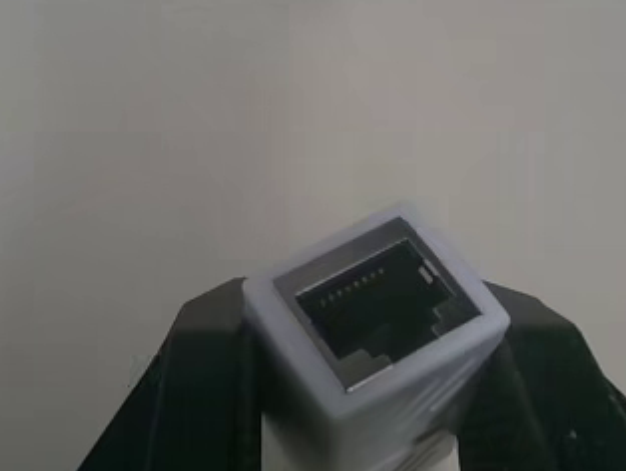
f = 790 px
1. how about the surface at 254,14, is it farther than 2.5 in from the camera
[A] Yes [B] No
A
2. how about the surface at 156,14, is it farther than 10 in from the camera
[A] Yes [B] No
B
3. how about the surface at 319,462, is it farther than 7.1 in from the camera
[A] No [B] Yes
A
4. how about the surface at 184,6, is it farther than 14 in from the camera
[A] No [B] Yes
A
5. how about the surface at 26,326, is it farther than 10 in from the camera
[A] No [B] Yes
A
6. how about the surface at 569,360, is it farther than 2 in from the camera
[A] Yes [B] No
A
